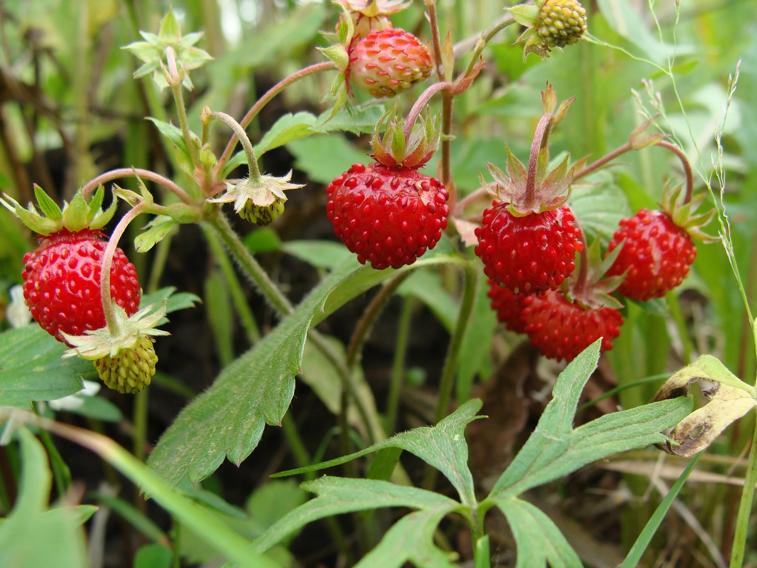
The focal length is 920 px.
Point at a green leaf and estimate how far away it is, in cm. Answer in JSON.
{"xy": [243, 397], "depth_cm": 10.5}
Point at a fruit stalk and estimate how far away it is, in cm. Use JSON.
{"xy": [109, 263], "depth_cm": 9.5}
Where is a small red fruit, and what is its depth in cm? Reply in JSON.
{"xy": [76, 282], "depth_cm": 9.8}
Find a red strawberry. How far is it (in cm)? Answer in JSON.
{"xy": [391, 198], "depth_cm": 9.6}
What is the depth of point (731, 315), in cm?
15.7
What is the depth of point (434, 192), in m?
0.10
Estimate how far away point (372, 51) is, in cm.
10.2
